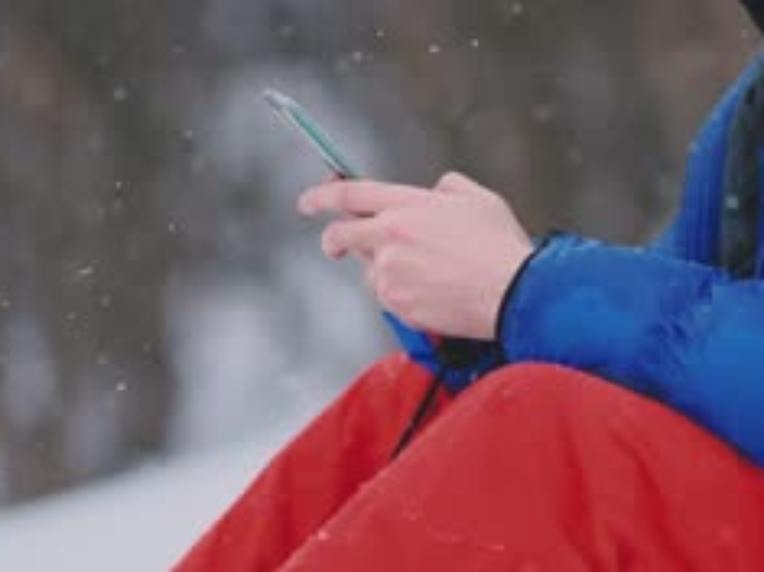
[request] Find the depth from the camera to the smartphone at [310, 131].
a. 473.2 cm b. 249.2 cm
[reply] b
